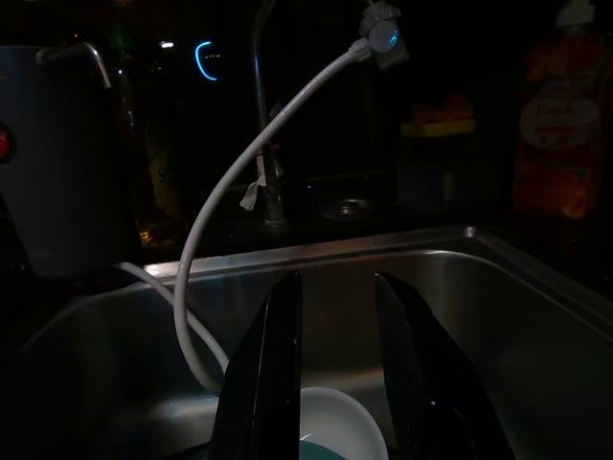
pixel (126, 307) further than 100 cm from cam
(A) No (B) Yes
(A) No

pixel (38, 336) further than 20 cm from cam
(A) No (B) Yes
(B) Yes

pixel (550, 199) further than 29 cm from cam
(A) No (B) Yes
(B) Yes

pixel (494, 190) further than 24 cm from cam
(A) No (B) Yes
(B) Yes

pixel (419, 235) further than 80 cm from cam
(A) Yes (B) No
(B) No

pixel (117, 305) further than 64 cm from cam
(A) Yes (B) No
(B) No

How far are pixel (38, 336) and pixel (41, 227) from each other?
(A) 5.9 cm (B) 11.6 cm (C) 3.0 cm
(B) 11.6 cm

